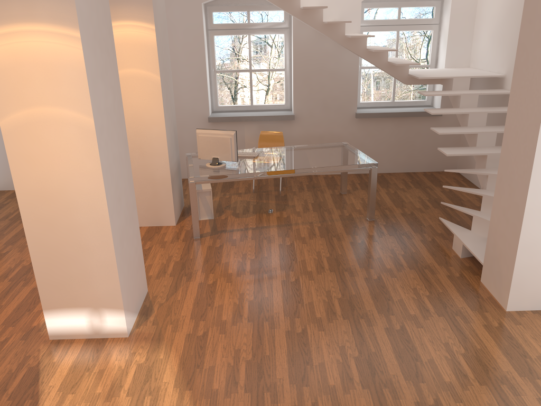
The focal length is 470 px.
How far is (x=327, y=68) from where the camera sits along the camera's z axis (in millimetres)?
7059

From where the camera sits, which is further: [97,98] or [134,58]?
[134,58]

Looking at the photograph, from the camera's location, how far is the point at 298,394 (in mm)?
3146

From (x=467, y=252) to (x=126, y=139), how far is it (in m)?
3.55

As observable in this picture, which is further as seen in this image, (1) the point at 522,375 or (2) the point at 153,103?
(2) the point at 153,103

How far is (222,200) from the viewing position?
666 centimetres

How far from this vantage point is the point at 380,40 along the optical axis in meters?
8.93

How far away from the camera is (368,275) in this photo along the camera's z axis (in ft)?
15.1

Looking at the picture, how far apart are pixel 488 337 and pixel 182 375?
236cm

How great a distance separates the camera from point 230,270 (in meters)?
4.74

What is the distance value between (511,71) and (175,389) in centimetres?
542

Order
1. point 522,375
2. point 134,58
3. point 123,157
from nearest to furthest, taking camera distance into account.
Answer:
1. point 522,375
2. point 123,157
3. point 134,58

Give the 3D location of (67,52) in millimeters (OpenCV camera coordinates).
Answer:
(-1293, -960, 2982)

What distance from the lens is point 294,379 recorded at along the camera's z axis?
3.27 metres

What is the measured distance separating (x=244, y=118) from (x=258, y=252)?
2.83m

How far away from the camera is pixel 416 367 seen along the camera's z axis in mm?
3358

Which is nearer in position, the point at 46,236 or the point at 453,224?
the point at 46,236

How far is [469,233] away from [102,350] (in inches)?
149

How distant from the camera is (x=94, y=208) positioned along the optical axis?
3.37 meters

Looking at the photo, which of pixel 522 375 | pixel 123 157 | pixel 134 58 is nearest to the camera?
pixel 522 375

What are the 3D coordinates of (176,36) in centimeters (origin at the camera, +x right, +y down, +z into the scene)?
(-138, -243, 686)

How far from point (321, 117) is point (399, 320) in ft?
13.6

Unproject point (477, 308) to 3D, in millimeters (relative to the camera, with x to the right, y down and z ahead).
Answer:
(1779, 909, 4019)
